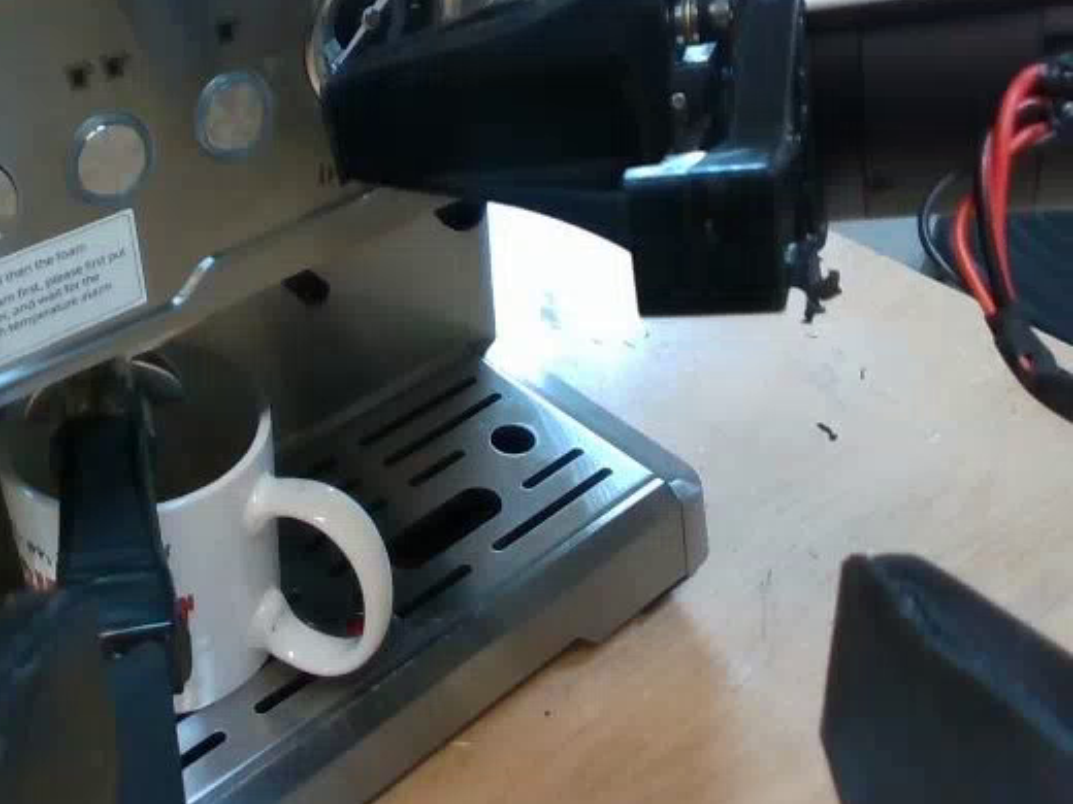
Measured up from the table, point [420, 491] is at 57 millimeters.
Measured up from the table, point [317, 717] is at 56 millimeters.
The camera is 398 millimeters above the table.
